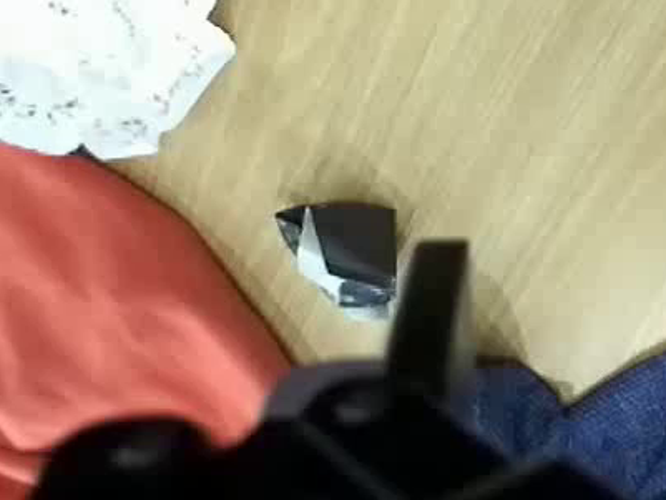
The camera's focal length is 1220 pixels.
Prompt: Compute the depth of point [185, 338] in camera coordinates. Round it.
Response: 70 cm

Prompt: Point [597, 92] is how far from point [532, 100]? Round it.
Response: 3 cm

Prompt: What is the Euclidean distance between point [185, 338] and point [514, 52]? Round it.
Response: 25 cm

